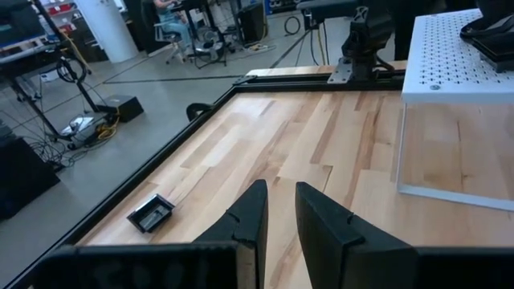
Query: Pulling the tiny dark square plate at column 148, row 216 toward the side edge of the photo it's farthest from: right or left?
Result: right
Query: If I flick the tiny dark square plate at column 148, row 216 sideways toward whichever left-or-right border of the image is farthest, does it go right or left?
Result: right
